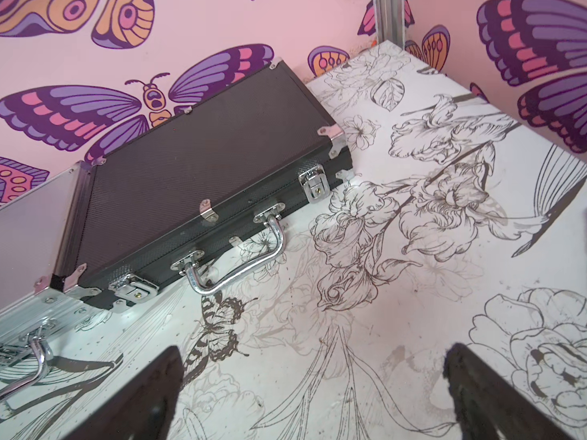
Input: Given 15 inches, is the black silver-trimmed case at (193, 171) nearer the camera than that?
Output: Yes
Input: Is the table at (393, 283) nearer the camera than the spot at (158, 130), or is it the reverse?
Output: table at (393, 283)
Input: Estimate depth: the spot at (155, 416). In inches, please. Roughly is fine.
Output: 3
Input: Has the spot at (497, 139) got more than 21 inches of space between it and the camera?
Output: No
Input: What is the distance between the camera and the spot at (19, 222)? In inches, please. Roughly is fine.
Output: 15
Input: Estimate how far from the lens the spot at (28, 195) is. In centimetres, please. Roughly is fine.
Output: 41
